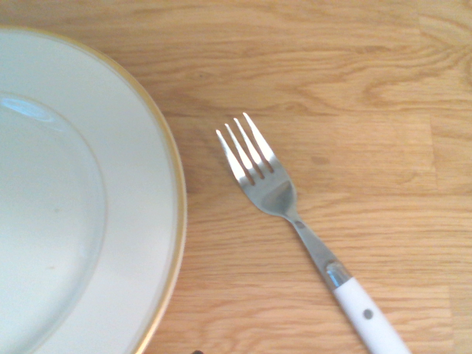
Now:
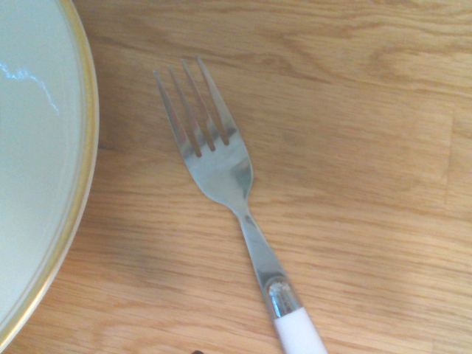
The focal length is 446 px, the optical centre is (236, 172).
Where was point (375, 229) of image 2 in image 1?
[392, 214]
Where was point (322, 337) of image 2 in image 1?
[370, 296]
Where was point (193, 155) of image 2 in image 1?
[249, 184]
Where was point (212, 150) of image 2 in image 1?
[262, 178]
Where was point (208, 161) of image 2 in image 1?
[261, 187]
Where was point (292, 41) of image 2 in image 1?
[303, 90]
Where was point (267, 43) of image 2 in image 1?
[285, 95]
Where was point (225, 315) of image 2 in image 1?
[296, 295]
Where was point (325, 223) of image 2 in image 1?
[355, 216]
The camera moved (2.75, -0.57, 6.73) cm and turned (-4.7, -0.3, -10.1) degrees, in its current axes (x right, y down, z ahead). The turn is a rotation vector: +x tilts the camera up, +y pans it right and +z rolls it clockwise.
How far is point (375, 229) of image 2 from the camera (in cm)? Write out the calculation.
Same point in image 1: (392, 214)
Lens distortion: small
With the camera's turn undone = (392, 214) rotated by (4.7, 0.3, 10.1) degrees = (387, 204)
Parallax in y = 204 - 229 = -25 px
Pixels from centre = 204 - 172 = 32 px
Depth = (focal length · move down - pixels from centre · move ahead) / parallax = (446 · (-0.57) - 32 · 6.73) / (-25) = (-254.22 - 215.36) / (-25) = -469.58 / (-25) = 18.8 cm
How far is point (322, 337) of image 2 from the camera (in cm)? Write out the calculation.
Same point in image 1: (370, 296)
Lens distortion: small
With the camera's turn undone = (370, 296) rotated by (4.7, 0.3, 10.1) degrees = (349, 279)
Parallax in y = 279 - 337 = -58 px
Pixels from centre = 279 - 172 = 107 px
Depth = (focal length · move down - pixels from centre · move ahead) / parallax = (446 · (-0.57) - 107 · 6.73) / (-58) = (-254.22 - 720.11) / (-58) = -974.33 / (-58) = 16.8 cm
